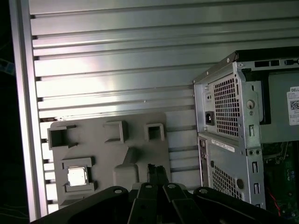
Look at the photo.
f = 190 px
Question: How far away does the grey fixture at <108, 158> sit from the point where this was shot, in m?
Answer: 0.350 m.

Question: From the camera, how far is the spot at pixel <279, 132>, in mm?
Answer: 204 mm.

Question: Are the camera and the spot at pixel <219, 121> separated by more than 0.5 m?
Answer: No.

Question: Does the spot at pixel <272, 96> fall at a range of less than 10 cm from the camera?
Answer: No.

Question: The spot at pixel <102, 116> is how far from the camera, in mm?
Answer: 356 mm.

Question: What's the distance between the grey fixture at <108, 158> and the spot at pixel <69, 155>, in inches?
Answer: 2.9 in.

